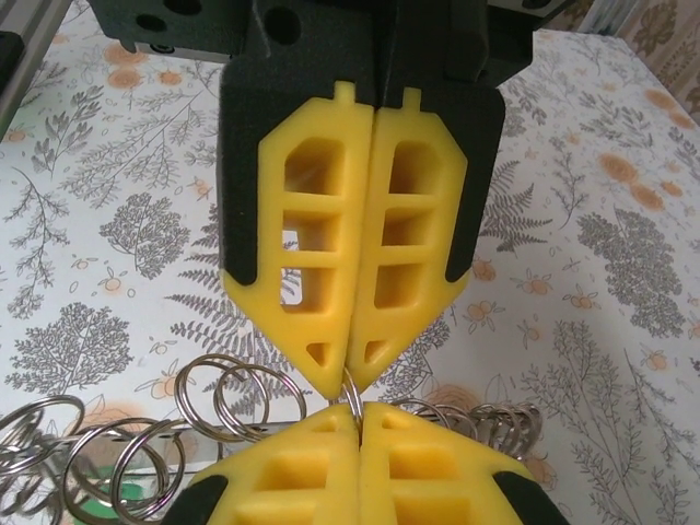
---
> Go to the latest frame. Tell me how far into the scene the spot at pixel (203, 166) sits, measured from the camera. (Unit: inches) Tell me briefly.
13.4 inches or so.
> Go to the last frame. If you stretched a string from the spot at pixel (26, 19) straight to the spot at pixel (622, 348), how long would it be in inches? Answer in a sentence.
I'd say 23.8 inches.
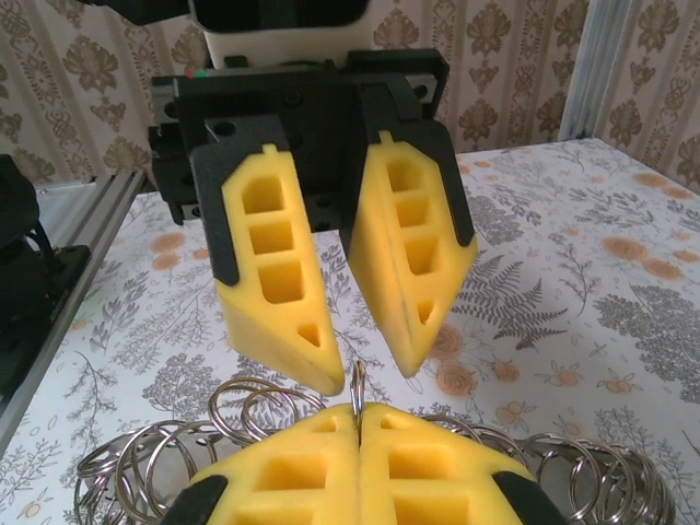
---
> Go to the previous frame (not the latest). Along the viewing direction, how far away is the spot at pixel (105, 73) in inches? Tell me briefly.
About 15.2 inches from the camera.
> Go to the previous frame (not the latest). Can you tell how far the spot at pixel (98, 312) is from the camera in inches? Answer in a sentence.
It's roughly 10.2 inches from the lens.
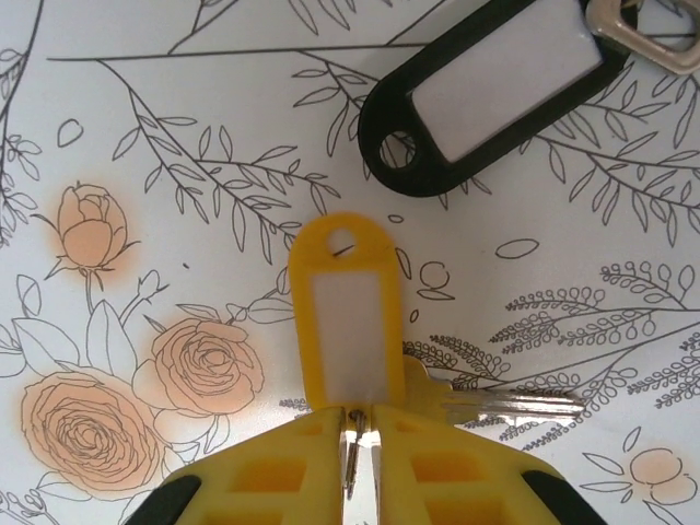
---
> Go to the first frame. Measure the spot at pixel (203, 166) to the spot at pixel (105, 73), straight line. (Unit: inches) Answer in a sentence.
It comes to 6.0 inches.
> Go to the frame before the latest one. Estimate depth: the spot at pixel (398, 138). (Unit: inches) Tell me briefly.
4.9 inches from the camera.
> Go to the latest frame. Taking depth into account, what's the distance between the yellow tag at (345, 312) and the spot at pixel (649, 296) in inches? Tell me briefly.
Somewhere around 2.4 inches.
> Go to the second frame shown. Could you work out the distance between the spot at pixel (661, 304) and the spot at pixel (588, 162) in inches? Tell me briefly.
Best guess: 11.9 inches.
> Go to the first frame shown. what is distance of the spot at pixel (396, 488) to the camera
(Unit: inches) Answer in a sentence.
That's 2.3 inches.
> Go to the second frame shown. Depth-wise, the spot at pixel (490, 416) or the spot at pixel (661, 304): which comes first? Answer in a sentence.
The spot at pixel (490, 416) is closest.
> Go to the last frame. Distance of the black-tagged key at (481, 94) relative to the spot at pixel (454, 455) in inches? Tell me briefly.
Close to 2.4 inches.
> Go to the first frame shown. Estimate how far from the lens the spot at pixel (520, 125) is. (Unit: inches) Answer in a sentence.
I'd estimate 17.5 inches.
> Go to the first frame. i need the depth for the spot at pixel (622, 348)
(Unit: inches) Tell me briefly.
About 12.0 inches from the camera.
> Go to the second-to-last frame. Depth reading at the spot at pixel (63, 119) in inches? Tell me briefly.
About 23.8 inches from the camera.
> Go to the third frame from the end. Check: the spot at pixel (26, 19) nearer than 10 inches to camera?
no
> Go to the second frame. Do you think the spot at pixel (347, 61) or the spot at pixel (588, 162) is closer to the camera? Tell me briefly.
Looks like the spot at pixel (347, 61).
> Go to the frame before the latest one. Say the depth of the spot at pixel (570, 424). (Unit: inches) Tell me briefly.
Depth: 11.2 inches.
